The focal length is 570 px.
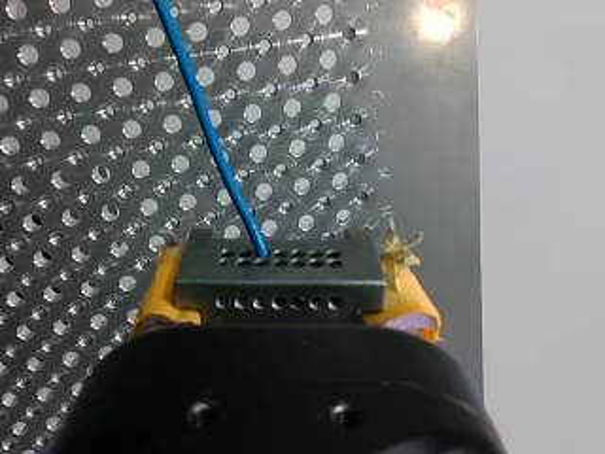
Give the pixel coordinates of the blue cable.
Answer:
(205, 133)

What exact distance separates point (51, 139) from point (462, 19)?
0.22 m

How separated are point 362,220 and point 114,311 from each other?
0.488 feet

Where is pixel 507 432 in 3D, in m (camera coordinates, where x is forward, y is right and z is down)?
(0.388, 0.138, 0.139)

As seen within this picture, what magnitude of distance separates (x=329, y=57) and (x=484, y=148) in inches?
4.22

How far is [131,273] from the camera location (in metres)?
0.31

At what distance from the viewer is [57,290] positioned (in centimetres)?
30.5

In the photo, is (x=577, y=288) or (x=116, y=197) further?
(x=577, y=288)

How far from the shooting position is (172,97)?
0.28 meters

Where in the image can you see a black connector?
(276, 273)

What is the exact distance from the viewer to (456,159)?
0.33m

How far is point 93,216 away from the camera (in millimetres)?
296

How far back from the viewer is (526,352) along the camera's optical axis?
1.239ft

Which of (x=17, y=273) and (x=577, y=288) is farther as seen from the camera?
(x=577, y=288)

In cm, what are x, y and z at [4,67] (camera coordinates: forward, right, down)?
(27.0, -14.2, -7.6)

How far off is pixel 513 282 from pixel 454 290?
0.04 metres

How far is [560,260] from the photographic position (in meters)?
0.36

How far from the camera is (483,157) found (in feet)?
1.11
